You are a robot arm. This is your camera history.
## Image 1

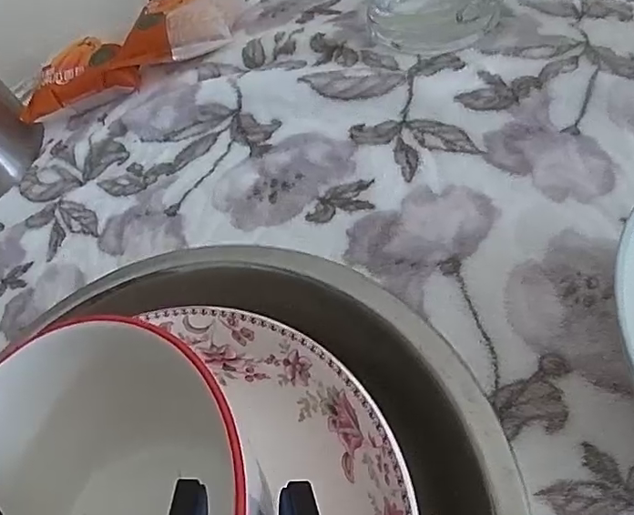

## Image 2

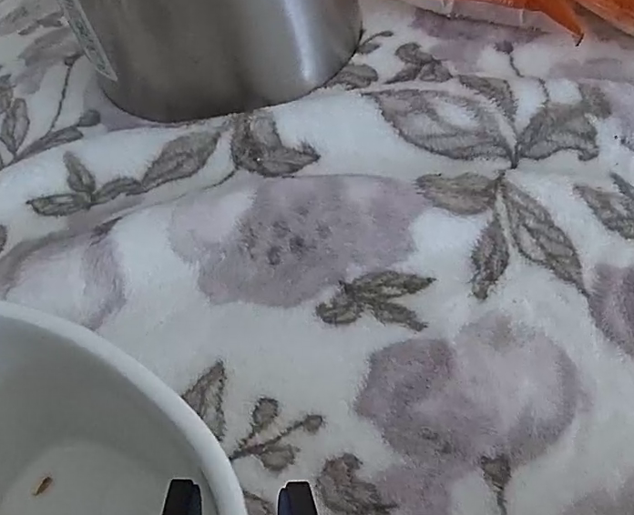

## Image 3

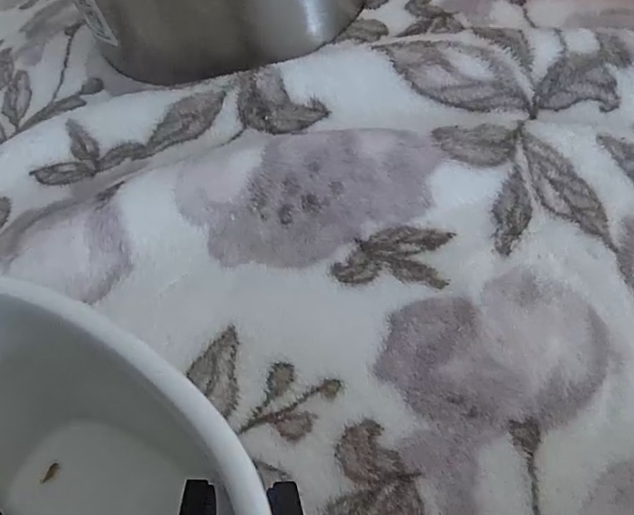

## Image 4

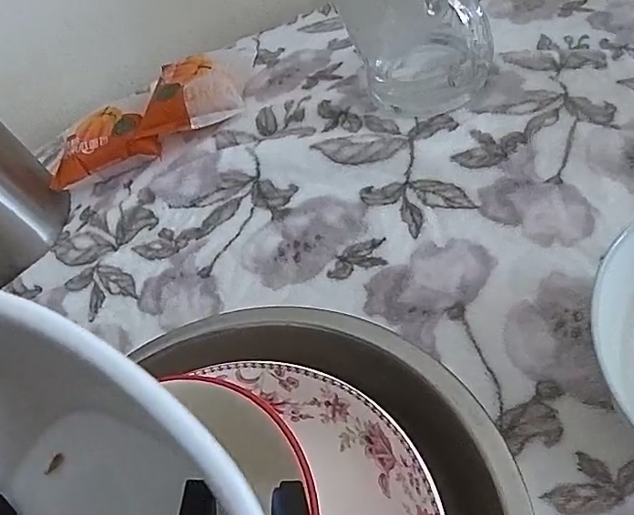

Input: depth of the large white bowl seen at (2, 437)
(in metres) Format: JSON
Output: {"estimate_m": 0.120}
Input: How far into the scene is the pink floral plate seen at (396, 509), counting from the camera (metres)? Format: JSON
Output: {"estimate_m": 0.179}
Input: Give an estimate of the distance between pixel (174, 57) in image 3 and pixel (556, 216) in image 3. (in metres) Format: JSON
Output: {"estimate_m": 0.148}
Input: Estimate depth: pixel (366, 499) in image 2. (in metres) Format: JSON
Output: {"estimate_m": 0.142}
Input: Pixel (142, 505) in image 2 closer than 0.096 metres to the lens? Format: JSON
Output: {"estimate": false}
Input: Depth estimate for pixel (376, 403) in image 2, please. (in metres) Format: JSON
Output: {"estimate_m": 0.156}
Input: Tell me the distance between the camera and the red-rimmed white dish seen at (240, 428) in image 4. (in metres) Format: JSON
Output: {"estimate_m": 0.149}
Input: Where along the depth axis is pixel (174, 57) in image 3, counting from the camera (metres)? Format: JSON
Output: {"estimate_m": 0.204}
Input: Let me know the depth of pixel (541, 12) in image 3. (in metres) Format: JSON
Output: {"estimate_m": 0.209}
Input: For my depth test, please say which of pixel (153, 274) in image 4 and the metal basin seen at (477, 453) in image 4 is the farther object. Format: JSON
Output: {"estimate": "pixel (153, 274) in image 4"}
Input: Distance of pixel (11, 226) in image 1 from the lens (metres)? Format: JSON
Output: {"estimate_m": 0.335}
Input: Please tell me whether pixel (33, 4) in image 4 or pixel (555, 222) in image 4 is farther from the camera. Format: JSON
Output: {"estimate": "pixel (33, 4) in image 4"}
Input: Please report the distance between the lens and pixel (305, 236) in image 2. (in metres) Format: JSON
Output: {"estimate_m": 0.184}
